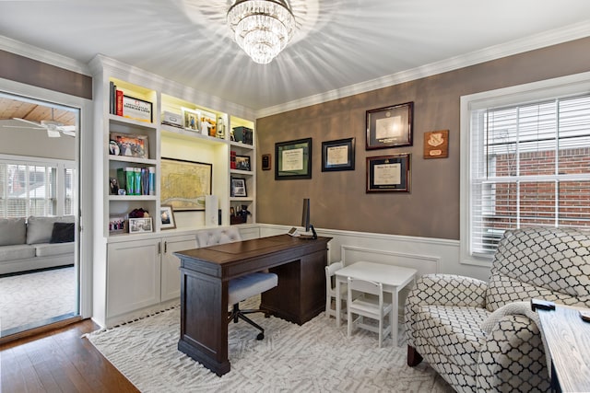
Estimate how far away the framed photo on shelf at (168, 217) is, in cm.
353.3
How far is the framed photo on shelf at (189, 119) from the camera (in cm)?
367.8
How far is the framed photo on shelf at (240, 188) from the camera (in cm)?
438.7
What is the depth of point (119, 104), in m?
2.942
